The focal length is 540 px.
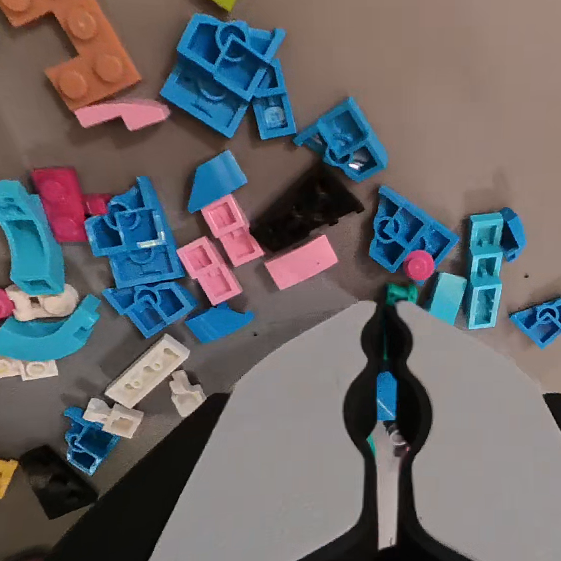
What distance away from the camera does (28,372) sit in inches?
5.92

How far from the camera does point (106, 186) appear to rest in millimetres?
136

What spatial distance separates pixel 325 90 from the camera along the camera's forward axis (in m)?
0.125

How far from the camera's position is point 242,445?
8.5 centimetres

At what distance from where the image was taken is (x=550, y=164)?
5.07 inches

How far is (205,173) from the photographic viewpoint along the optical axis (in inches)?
5.07

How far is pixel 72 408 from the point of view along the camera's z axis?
161mm

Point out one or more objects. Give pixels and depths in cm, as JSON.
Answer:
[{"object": "black wedge", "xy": [304, 207], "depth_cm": 13.3}]
